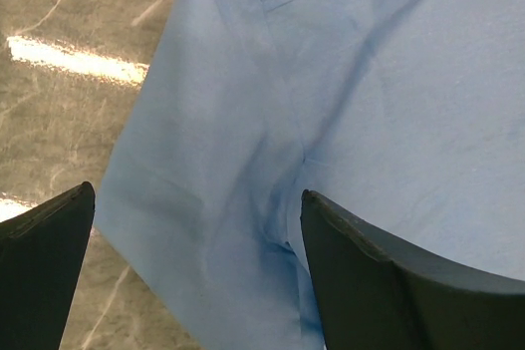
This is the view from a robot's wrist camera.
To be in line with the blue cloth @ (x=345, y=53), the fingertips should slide 10 cm to the right.
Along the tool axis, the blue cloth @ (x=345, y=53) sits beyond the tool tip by 15 cm.
